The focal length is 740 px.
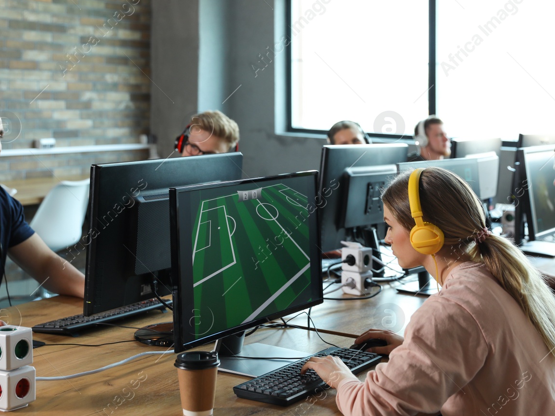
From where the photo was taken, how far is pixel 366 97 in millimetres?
5579

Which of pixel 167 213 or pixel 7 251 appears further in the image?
pixel 7 251

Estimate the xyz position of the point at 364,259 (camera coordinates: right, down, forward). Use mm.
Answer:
(287, 169, 2429)

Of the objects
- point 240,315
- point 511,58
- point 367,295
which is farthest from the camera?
point 511,58

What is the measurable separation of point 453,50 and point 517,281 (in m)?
3.99

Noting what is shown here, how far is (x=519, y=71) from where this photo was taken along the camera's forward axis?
15.8 feet

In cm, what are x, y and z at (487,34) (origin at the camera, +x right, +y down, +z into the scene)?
(140, -116, 492)

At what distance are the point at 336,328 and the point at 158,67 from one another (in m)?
4.29

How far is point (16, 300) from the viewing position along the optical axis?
13.0 feet

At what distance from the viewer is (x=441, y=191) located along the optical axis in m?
1.45

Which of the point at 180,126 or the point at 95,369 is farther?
the point at 180,126

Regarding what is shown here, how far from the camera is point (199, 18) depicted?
563cm

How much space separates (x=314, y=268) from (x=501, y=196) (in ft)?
8.47

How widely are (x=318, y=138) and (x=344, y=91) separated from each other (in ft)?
1.50

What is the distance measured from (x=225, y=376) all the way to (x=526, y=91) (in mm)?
3792

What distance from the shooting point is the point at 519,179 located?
303 cm

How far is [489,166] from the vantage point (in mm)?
3326

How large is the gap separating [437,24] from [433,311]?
4214 mm

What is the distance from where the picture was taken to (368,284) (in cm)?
247

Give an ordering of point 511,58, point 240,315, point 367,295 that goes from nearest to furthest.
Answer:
point 240,315, point 367,295, point 511,58

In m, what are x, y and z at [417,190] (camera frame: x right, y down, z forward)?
(0.27, -0.03, 1.45)

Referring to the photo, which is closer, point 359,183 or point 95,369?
point 95,369

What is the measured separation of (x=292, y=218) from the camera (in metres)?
1.79
